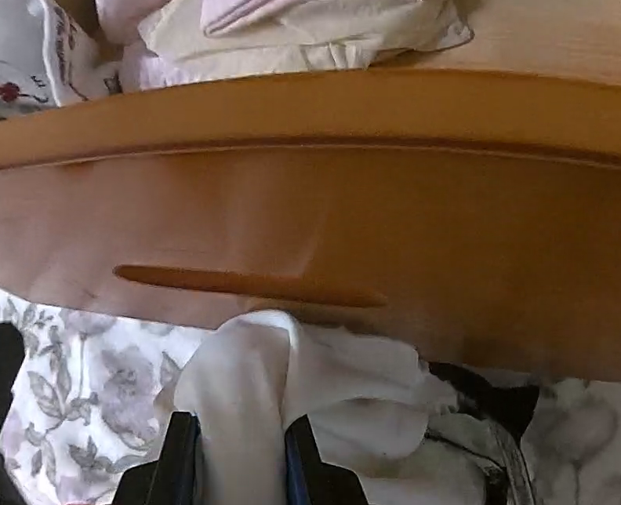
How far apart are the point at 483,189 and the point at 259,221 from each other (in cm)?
5.1

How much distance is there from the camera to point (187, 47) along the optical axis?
20.3 cm

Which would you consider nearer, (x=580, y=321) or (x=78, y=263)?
(x=580, y=321)

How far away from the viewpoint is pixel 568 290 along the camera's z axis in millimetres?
107

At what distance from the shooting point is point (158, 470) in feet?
0.270

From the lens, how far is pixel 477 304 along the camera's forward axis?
129 millimetres

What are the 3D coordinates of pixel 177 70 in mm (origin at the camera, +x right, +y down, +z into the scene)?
(-61, -89, 214)

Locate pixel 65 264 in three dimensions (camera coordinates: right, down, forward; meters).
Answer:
(-0.097, 0.004, 0.174)

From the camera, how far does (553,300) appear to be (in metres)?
0.115

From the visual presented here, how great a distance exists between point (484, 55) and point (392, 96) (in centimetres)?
15.9

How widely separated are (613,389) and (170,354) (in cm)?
33.4

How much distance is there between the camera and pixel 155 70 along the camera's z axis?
0.714ft

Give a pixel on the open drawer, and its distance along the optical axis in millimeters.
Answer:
[303,187], 92 millimeters

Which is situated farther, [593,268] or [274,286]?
[274,286]

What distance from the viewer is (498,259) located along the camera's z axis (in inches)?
4.02

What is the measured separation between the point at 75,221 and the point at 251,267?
0.054 m

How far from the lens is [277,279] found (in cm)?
14.2

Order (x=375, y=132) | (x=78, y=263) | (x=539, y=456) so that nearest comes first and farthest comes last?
(x=375, y=132), (x=78, y=263), (x=539, y=456)
